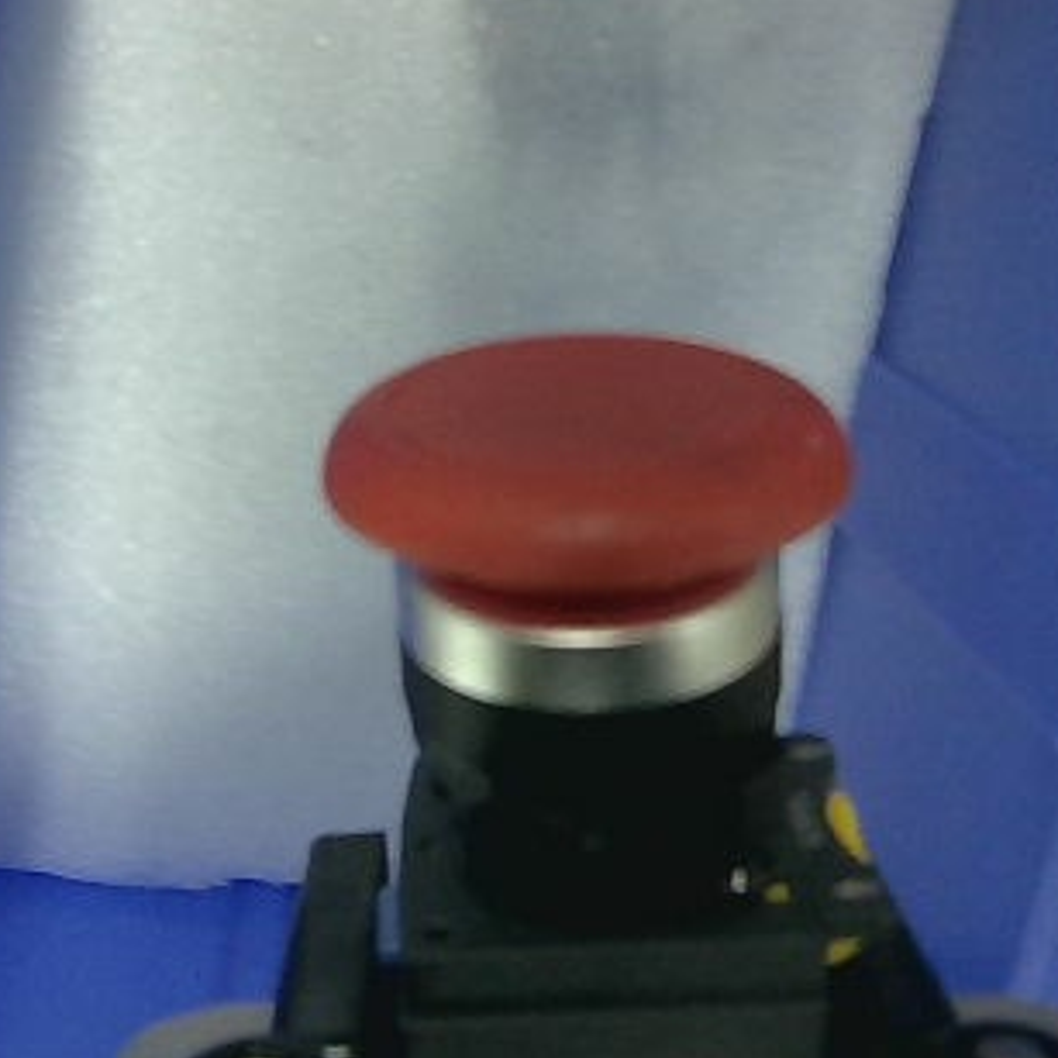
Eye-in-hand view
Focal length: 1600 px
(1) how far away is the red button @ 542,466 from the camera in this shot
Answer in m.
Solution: 0.143 m
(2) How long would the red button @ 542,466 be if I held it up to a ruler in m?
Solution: 0.049 m
